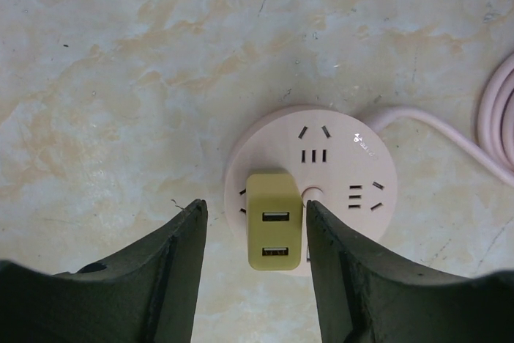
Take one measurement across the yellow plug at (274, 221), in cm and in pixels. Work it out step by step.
Real span ≈ 2.5 cm
Edges: (247, 221), (302, 221)
Span in pixels = 302 - 247 = 55 px
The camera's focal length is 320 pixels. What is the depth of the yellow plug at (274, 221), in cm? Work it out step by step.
Distance = focal length × real span / span in pixels = 320 × 2.5 / 55 = 14.5 cm
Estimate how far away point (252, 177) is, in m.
0.167
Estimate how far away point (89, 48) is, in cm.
19.0
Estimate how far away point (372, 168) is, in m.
0.190
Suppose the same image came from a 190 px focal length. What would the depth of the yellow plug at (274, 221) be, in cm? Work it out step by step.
Distance = focal length × real span / span in pixels = 190 × 2.5 / 55 = 8.6 cm
